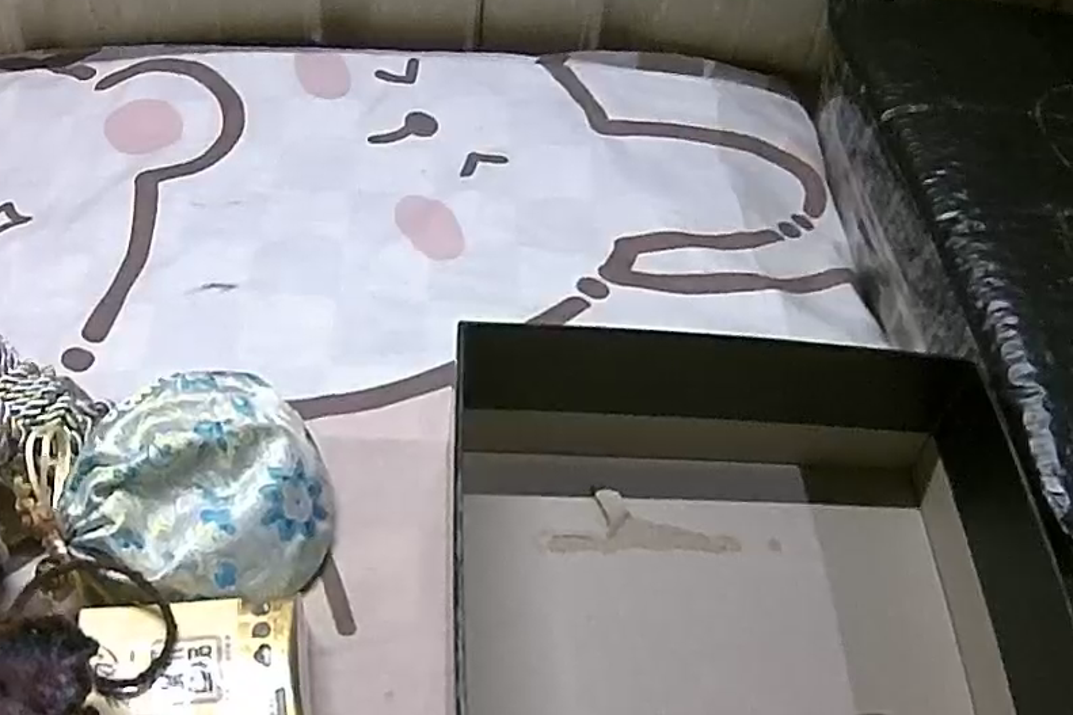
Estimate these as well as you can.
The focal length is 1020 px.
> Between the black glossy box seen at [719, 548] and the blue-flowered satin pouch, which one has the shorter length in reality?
the blue-flowered satin pouch
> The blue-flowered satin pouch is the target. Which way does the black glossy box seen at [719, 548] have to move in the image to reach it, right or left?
left
